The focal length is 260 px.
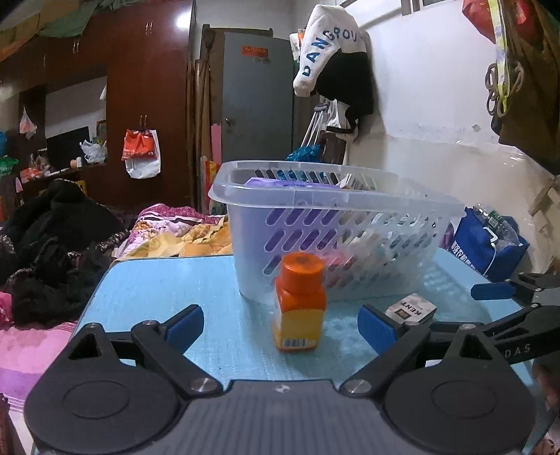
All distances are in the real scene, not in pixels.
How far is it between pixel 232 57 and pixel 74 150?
1863 mm

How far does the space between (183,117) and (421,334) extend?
239.5 cm

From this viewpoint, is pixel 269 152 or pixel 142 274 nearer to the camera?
pixel 142 274

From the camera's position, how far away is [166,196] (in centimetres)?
220.3

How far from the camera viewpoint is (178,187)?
2211 millimetres

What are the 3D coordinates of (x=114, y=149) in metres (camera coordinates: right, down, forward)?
(-1.484, -0.890, 1.890)

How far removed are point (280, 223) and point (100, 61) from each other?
8.660 ft

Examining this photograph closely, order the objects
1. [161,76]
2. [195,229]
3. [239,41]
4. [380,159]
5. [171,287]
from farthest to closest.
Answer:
[239,41] > [161,76] > [380,159] > [195,229] > [171,287]

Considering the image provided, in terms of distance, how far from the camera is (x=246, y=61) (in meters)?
2.119

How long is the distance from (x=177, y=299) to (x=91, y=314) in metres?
0.106

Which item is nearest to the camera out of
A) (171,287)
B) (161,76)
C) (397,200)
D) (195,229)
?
(397,200)

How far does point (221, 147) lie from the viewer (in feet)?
8.066

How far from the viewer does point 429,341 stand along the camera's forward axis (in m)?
0.082

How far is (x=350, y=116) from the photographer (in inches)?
50.20

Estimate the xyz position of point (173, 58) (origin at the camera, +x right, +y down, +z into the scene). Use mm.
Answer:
(-924, -1659, 1690)

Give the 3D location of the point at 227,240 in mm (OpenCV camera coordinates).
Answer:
(-211, -34, 1040)

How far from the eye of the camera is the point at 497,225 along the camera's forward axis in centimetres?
59.7

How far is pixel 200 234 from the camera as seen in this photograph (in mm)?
1103

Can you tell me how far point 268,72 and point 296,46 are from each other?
40.88 inches

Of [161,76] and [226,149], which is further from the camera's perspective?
[226,149]

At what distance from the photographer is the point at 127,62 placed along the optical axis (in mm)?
1566

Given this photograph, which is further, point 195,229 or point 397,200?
point 195,229

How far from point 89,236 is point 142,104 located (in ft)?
5.036
